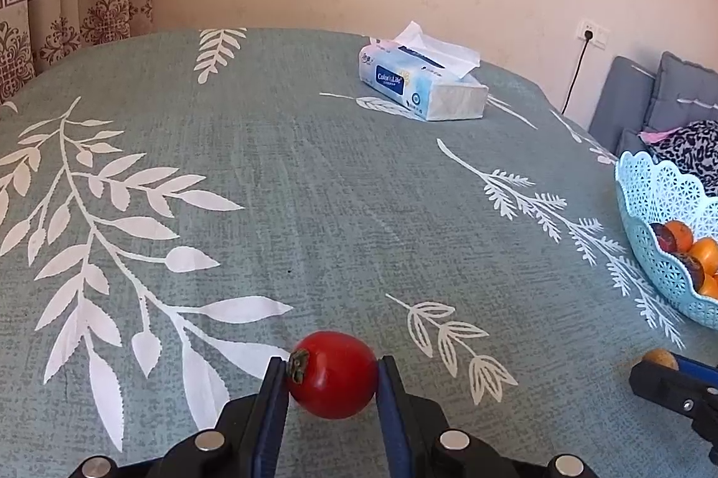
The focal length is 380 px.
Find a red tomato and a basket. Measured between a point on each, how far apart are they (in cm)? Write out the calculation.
Red tomato: pixel (330, 369), depth ≈ 10.9 cm
Basket: pixel (652, 192), depth ≈ 28.8 cm
Difference in the image plane ≈ 35.1 cm
Depth difference = 28.8 - 10.9 = 17.9 cm
Straight-line distance = sqrt(difference in the image plane^2 + depth difference^2) = sqrt(35.1^2 + 17.9^2) = 39.4 cm
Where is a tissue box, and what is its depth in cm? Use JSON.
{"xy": [406, 76], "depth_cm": 34.8}
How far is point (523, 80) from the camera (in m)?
0.53
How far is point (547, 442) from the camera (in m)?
0.14
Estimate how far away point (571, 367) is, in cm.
17.1
